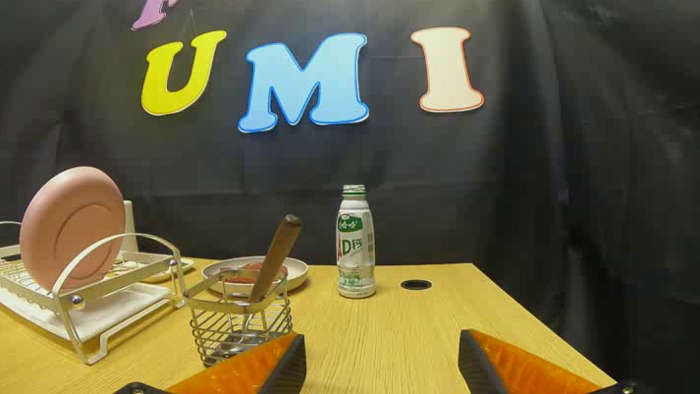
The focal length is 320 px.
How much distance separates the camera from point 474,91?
746 millimetres

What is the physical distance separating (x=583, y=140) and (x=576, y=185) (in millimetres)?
128

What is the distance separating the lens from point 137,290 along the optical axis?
1.356ft

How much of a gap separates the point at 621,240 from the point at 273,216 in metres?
0.81

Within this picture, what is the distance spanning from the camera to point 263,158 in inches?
31.16

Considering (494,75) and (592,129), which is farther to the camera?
(494,75)

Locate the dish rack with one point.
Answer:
(78, 296)

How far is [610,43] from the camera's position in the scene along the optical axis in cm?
46.9

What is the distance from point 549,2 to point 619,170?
2.035ft

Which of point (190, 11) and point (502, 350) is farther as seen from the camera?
point (190, 11)

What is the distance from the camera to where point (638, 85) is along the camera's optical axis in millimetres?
419

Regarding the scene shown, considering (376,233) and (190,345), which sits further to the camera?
(376,233)

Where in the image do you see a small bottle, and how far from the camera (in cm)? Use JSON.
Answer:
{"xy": [355, 242], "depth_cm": 49.6}

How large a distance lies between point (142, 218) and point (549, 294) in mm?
1172

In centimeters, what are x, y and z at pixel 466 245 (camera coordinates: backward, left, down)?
(-73.4, -28.1, 13.3)

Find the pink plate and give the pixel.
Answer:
[72, 228]

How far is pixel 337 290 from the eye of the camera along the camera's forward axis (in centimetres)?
54.1

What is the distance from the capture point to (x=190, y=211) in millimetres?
804

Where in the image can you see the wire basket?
(237, 321)

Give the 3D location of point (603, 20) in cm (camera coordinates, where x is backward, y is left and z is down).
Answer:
(-46.4, -57.3, -50.1)

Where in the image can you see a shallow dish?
(254, 272)

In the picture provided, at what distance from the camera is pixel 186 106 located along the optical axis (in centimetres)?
82.2
